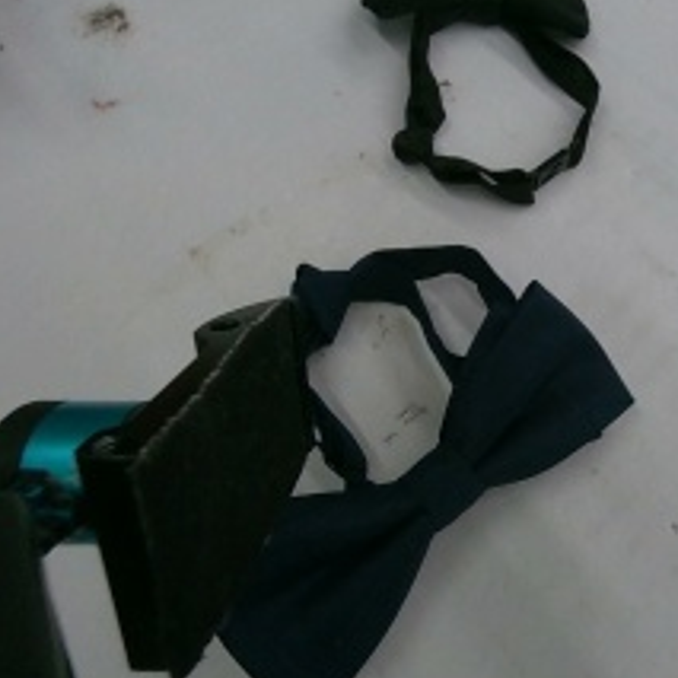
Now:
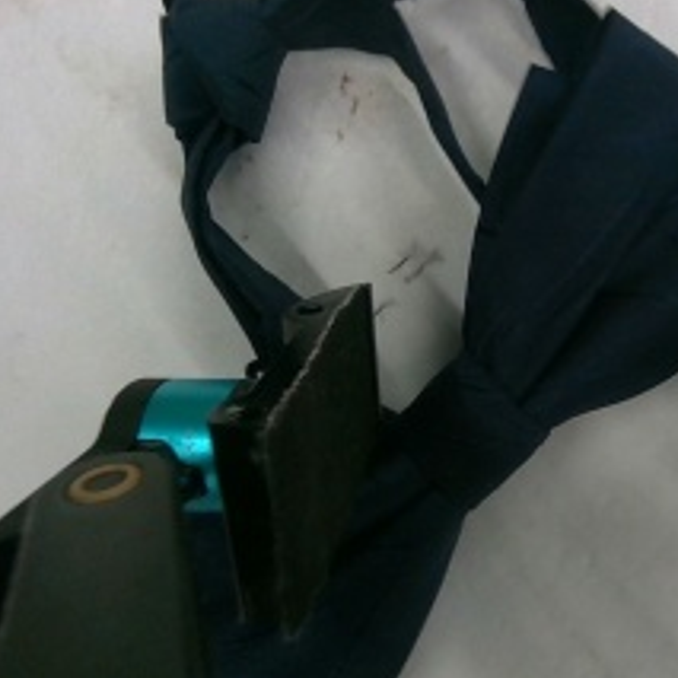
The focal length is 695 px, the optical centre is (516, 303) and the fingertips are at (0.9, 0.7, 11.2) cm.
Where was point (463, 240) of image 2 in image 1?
[441, 401]
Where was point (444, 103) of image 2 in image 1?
[434, 329]
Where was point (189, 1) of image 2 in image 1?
[310, 274]
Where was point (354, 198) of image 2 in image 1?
[379, 378]
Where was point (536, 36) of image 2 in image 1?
[484, 302]
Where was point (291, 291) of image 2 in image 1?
[340, 423]
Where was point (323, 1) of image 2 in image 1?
[376, 275]
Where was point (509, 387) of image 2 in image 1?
[468, 457]
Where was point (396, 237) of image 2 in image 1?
[402, 399]
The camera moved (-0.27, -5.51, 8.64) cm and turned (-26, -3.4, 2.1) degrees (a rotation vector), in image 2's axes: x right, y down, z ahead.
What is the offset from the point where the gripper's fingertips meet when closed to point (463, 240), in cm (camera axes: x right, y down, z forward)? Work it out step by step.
Same point in image 1: (441, 401)
Lens distortion: small
With the camera's turn undone = (441, 401) rotated by (26, 3.4, -2.1) degrees = (479, 80)
Shift in y = 80 − 240 = -160 px
Pixels from centre = 80 − 303 = -223 px
Depth = (focal length × move down − pixels from centre × move ahead) ÷ shift = (695 × (-5.51) − (-223) × 8.64) ÷ (-160) = (-3829.45 − (-1926.72)) ÷ (-160) = -1902.73 ÷ (-160) = 11.9 cm
Right of the camera = (x − centre x) × depth ÷ focal length = (463 − 516) × 11.9 ÷ 695 = -0.9 cm
Down from the camera = (y − centre y) × depth ÷ focal length = (240 − 303) × 11.9 ÷ 695 = -1.1 cm
From the fingertips = (right, down, depth) − fingertips = (-0.9, -1.1, 11.9) − (0.9, 0.7, 11.2) = (-1.8, -1.8, 0.7) cm
Is that point where the fingertips would close? maybe
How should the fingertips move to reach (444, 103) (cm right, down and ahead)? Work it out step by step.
Same point in image 1: (434, 329)
Lens distortion: small
With the camera's turn undone = (434, 329) rotated by (26, 3.4, -2.1) degrees = (466, -1)
Shift in y = -1 − 103 = -104 px
Pixels from centre = -1 − 303 = -304 px
Depth = (focal length × move down − pixels from centre × move ahead) ÷ shift = (695 × (-5.51) − (-304) × 8.64) ÷ (-104) = (-3829.45 − (-2626.56)) ÷ (-104) = -1202.89 ÷ (-104) = 11.6 cm
Right of the camera = (x − centre x) × depth ÷ focal length = (444 − 516) × 11.6 ÷ 695 = -1.2 cm
Down from the camera = (y − centre y) × depth ÷ focal length = (103 − 303) × 11.6 ÷ 695 = -3.3 cm
From the fingertips = (right, down, depth) − fingertips = (-1.2, -3.3, 11.6) − (0.9, 0.7, 11.2) = (-2.1, -4.0, 0.4) cm
Is that point where the fingertips would close? no
